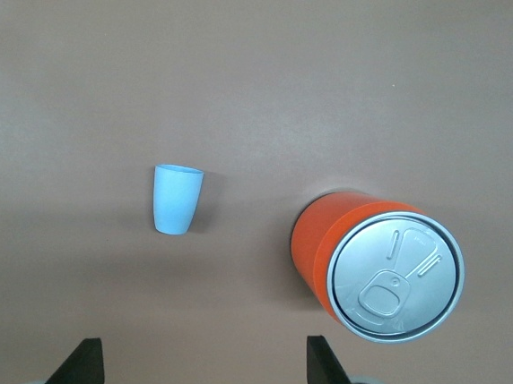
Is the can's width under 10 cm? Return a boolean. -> False
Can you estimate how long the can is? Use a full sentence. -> From one end to the other, the can is roughly 25 cm.
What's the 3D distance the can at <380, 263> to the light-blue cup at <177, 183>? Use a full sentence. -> The light-blue cup at <177, 183> lies at a distance from the can at <380, 263> of about 31 cm.
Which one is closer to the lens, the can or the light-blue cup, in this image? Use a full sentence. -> From the camera's viewpoint, the closer of the can and the light-blue cup is the can.
